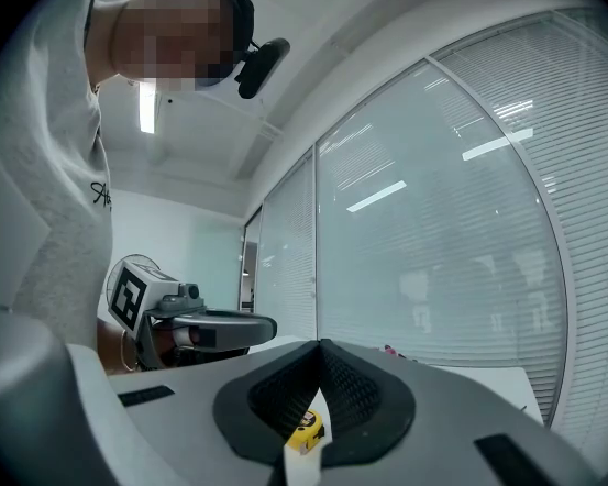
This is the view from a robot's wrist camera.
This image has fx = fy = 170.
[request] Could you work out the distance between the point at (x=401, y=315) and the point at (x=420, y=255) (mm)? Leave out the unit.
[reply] 237
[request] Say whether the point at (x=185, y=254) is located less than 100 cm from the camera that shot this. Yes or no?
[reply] no
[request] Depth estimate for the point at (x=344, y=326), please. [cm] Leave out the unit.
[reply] 74.2
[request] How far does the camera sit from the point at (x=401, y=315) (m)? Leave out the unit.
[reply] 0.532
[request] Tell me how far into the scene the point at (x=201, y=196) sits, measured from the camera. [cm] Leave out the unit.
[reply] 268.3
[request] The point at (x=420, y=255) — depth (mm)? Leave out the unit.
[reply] 526
